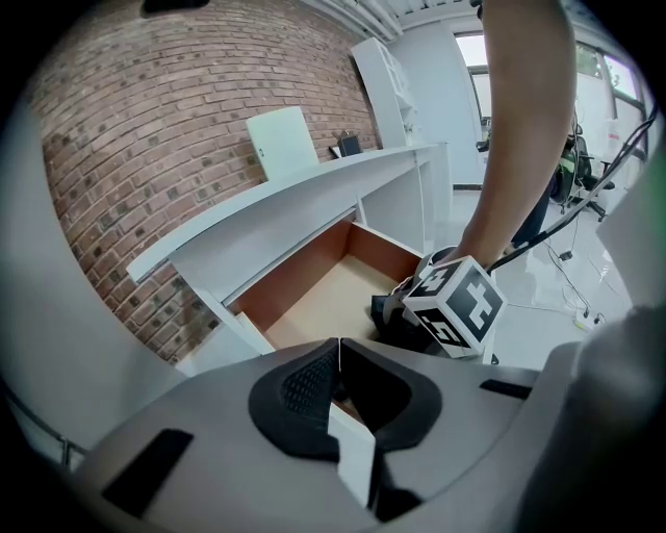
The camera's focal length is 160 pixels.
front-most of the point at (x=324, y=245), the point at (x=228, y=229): the point at (x=228, y=229)
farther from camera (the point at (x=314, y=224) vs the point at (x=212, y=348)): the point at (x=212, y=348)
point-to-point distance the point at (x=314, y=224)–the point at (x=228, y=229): 130 mm
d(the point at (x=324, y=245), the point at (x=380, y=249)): 121 mm
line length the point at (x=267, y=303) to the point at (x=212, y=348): 573 mm
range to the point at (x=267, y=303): 249 mm
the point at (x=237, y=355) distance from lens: 511 mm
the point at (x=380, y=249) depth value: 327 mm
